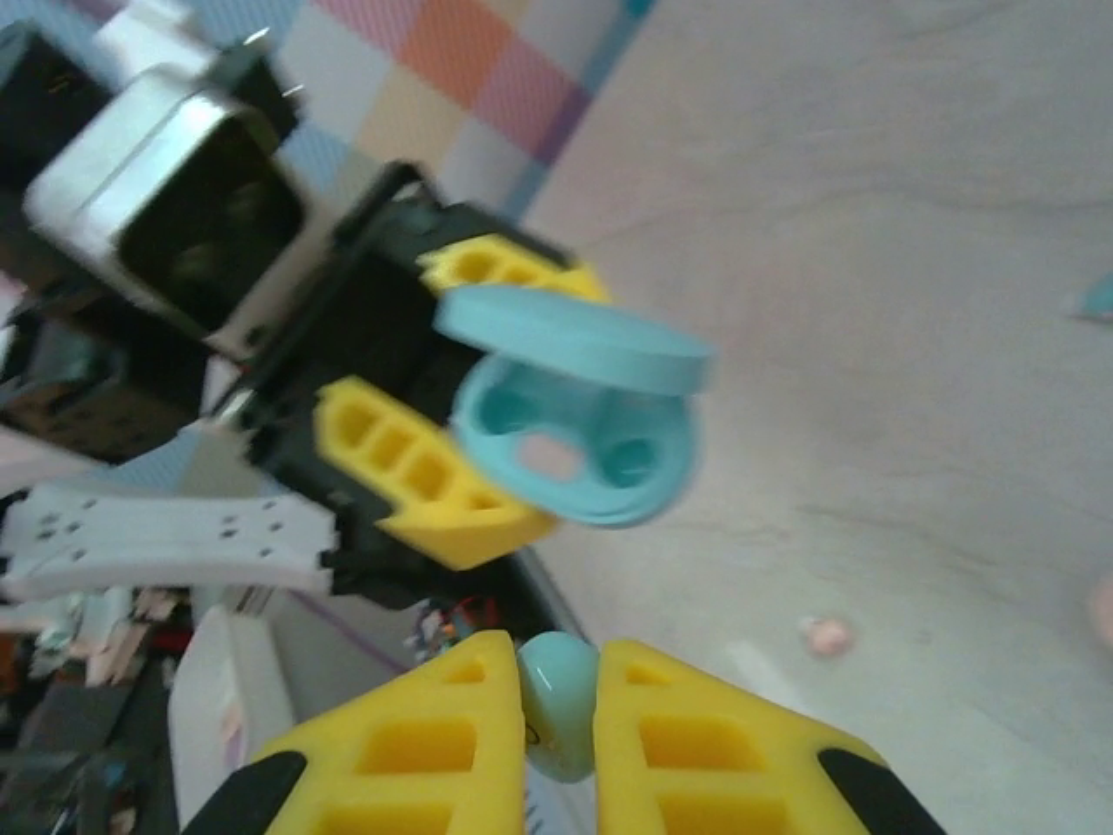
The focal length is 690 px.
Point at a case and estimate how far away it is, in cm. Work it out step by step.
Position in the image: (583, 449)
Endpoints: (537, 503), (587, 300)
Apparent span = sqrt((587 - 537)**2 + (503 - 300)**2) = 209 px
Real span ~ 4.5 cm
Distance = focal length * real span / apparent span = 690 * 4.5 / 209 = 14.9 cm
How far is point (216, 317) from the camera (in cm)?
15.7
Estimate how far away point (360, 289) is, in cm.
19.1
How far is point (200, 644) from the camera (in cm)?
83.9
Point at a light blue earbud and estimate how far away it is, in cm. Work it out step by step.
Position in the image: (560, 715)
Endpoints: (558, 632), (558, 780)
Apparent span = 780 - 632 = 148 px
Real span ~ 1.9 cm
Distance = focal length * real span / apparent span = 690 * 1.9 / 148 = 8.9 cm
